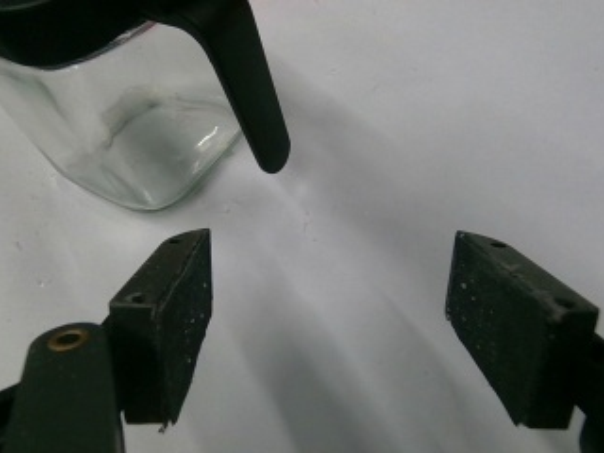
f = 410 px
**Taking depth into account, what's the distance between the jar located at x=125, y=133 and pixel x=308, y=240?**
~10.4 centimeters

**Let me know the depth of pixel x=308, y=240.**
~14.3 centimeters

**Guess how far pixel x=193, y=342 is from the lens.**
~7.9 centimeters

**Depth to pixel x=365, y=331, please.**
~12.2 centimeters

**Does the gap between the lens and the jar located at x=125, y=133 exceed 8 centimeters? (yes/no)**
yes

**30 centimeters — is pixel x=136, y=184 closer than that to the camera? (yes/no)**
yes

